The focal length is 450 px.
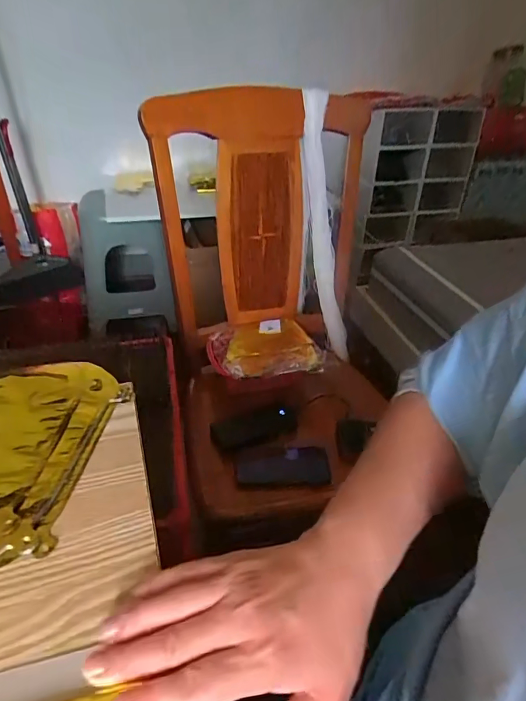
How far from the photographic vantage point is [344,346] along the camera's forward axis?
116.2 cm

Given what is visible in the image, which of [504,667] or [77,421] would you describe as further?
[77,421]

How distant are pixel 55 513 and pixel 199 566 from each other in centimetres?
13.0

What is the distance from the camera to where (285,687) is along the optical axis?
231mm

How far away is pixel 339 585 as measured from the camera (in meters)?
0.26

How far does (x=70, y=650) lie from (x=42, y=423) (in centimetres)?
19.3

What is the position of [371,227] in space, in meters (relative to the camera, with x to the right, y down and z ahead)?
(0.537, -0.606, 2.217)

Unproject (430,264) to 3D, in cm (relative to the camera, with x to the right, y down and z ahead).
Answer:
(49.3, -25.4, 132.4)

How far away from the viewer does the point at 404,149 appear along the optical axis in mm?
2204

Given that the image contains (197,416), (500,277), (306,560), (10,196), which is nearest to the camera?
(306,560)

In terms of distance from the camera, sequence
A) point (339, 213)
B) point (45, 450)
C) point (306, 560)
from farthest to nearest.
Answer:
point (339, 213), point (45, 450), point (306, 560)

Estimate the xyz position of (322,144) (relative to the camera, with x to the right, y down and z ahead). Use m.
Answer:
(0.136, -0.474, 1.032)

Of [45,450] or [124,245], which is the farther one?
[124,245]

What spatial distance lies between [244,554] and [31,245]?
6.420ft

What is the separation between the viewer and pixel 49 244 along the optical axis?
6.298ft

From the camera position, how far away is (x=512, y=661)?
18.9cm

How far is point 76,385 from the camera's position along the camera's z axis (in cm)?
44.6

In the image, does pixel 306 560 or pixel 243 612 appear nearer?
pixel 243 612

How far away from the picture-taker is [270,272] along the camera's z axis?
118.1cm

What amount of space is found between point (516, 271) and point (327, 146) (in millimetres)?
694

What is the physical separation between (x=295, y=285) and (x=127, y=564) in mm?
1020

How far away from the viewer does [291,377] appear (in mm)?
902

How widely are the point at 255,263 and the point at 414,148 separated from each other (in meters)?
1.59
